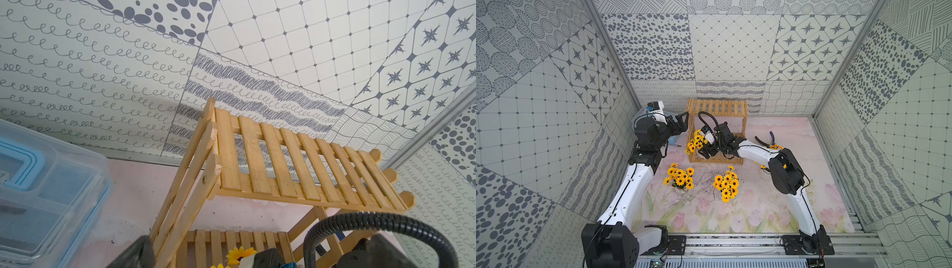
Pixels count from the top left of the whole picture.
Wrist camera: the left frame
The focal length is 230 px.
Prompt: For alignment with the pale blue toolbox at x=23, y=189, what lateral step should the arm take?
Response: Left: 10.3 inches

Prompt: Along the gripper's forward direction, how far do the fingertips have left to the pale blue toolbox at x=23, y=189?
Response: 5.0 inches

